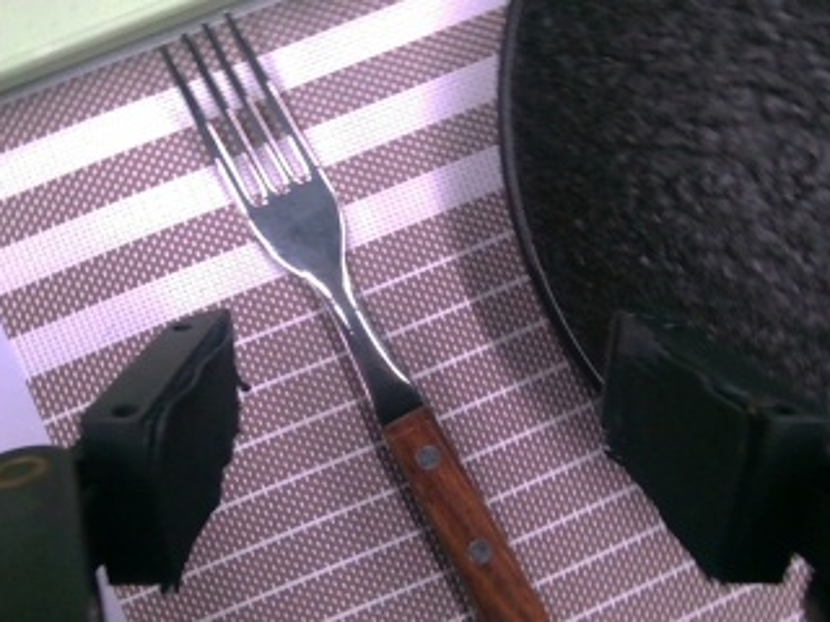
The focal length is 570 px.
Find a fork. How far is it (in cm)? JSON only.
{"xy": [268, 167], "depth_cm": 14.8}
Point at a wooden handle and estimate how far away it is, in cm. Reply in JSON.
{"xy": [450, 498], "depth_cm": 14.0}
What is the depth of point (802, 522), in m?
0.066
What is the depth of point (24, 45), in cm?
14.4
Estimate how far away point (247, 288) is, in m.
0.148
